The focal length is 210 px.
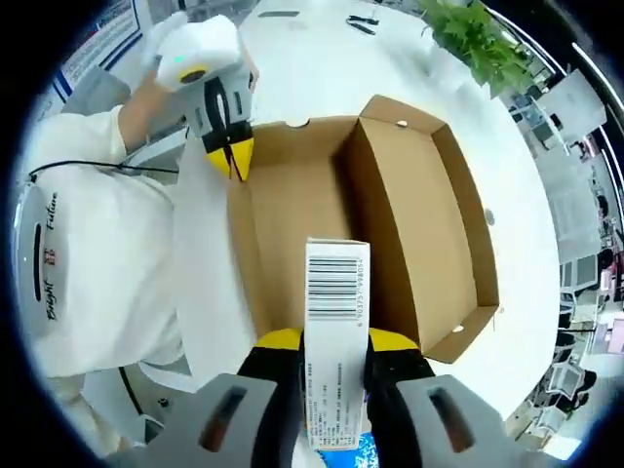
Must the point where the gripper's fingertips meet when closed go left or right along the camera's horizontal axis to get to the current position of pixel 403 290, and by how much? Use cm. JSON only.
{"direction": "right", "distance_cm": 6.8}

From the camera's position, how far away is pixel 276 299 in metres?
0.250

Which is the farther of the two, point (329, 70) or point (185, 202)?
point (329, 70)

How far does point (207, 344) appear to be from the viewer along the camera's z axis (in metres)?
0.222

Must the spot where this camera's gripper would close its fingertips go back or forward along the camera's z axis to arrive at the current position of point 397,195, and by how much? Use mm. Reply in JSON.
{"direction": "forward", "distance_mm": 82}

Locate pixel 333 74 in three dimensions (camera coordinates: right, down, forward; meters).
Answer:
(0.012, -0.367, 0.354)

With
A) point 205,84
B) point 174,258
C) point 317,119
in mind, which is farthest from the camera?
point 174,258

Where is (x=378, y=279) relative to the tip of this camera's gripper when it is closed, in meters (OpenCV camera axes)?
(0.053, -0.002, 0.127)

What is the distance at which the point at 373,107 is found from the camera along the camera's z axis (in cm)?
21.0

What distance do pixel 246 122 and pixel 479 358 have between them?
0.559 metres

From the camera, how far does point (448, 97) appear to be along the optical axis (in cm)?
42.8

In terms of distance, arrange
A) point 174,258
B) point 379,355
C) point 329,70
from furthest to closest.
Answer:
point 329,70, point 174,258, point 379,355

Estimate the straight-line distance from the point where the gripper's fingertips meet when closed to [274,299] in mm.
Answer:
149

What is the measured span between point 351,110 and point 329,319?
0.379 m

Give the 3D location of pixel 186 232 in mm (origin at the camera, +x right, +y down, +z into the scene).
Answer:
(-206, -7, 247)

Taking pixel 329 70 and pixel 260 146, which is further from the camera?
pixel 329 70

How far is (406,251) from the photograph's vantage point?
7.75 inches

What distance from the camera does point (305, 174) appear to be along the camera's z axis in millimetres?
289

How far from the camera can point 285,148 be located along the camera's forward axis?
9.86 inches

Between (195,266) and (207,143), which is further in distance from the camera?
(195,266)

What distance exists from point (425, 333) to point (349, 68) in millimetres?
547

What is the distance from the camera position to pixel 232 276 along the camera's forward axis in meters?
0.249

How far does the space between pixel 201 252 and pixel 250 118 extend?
0.615 feet

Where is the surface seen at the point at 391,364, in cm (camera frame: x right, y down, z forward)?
(2.5, 5.1, 6.8)

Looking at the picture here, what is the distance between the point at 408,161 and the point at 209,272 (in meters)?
0.302

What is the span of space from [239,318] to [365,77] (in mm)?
543

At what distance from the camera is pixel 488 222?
0.351m
